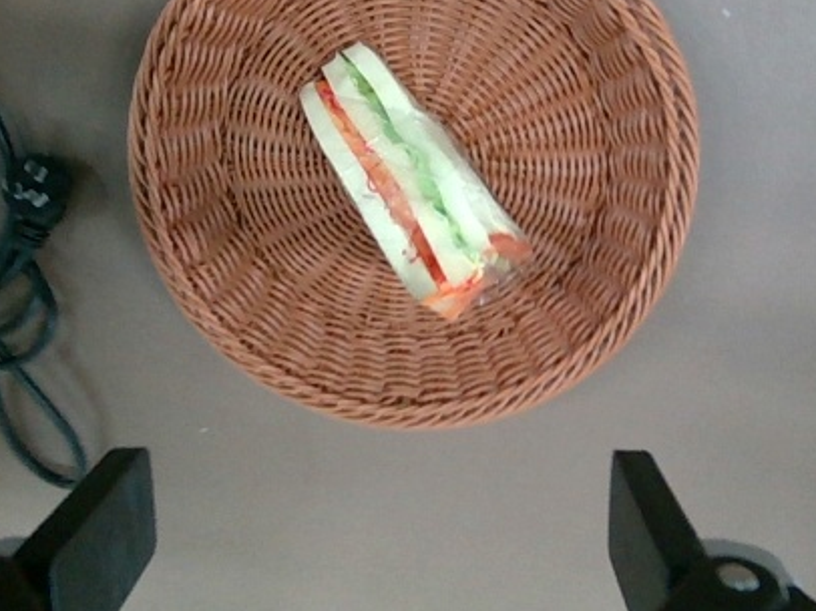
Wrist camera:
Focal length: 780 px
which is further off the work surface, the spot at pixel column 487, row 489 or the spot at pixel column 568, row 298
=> The spot at pixel column 568, row 298
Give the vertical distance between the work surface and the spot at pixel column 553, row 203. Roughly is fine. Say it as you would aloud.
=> Sixteen millimetres
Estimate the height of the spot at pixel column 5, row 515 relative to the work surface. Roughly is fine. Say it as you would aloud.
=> Zero millimetres
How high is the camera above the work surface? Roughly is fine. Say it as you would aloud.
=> Four hundred forty-seven millimetres
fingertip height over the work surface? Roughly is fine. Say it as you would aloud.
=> Three hundred five millimetres
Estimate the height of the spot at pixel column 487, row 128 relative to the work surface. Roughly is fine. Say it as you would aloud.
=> Twenty millimetres
